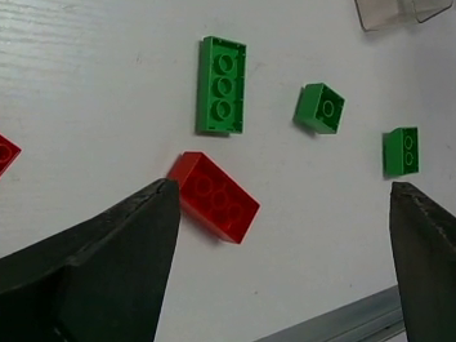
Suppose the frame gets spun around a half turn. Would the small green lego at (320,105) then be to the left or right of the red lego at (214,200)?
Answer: left
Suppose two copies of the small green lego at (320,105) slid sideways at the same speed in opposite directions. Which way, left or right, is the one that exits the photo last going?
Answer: left
